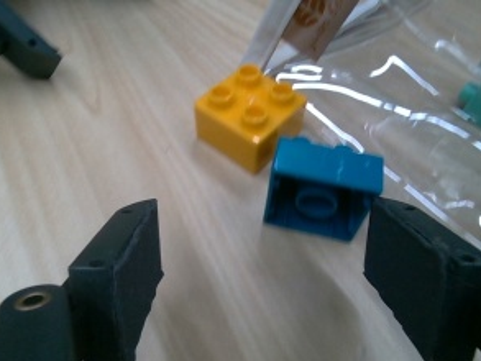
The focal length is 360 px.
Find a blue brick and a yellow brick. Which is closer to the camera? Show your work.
Blue brick: pixel (325, 182), depth ≈ 10.1 cm
Yellow brick: pixel (250, 110), depth ≈ 12.9 cm
Depths: 10.1 < 12.9
Answer: blue brick
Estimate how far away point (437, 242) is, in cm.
7.0
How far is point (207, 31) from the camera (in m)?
0.19
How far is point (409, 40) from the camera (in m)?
0.19
